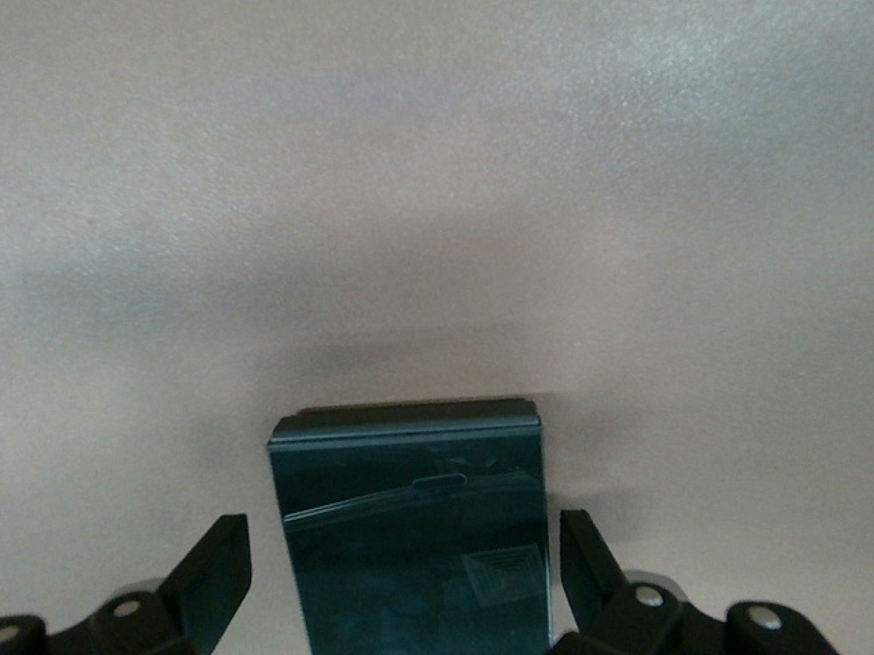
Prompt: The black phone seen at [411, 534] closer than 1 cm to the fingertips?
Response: no

